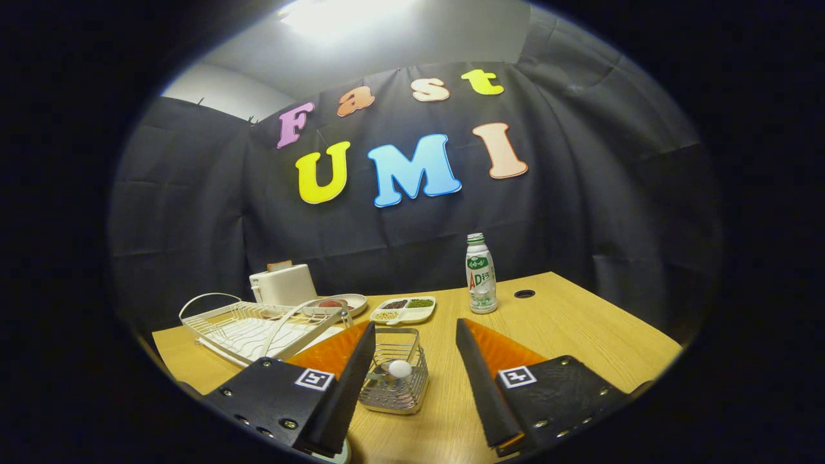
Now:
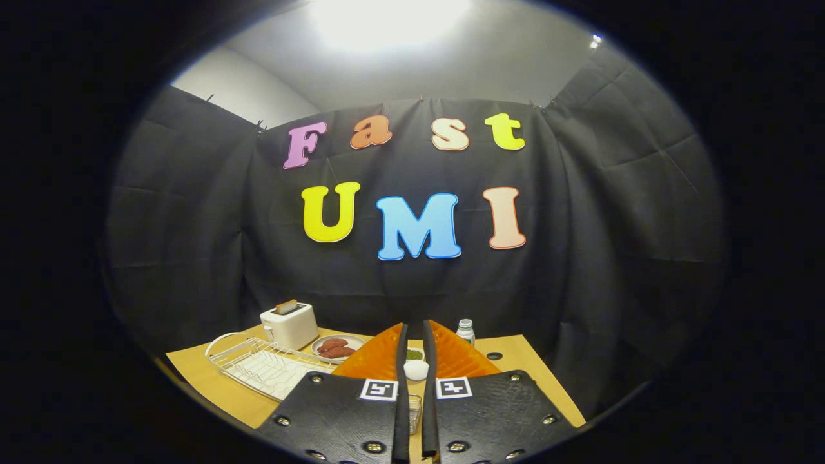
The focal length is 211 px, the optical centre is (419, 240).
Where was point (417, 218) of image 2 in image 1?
[410, 159]
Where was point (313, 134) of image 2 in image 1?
[302, 113]
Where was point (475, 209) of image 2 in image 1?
[467, 145]
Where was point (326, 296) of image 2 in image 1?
[326, 259]
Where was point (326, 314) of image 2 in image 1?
[326, 278]
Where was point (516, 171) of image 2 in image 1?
[501, 109]
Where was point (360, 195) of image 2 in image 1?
[351, 152]
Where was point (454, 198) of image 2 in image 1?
[443, 137]
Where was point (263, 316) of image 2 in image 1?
[252, 276]
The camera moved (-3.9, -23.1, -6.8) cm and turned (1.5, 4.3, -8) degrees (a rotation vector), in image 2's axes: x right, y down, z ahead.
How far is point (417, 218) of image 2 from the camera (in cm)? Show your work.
Same point in image 1: (410, 159)
Lens distortion: too large to triangulate
Estimated depth ~ 83.6 cm
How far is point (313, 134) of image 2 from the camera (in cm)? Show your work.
Same point in image 1: (302, 113)
Lens distortion: too large to triangulate
Estimated depth ~ 87.2 cm
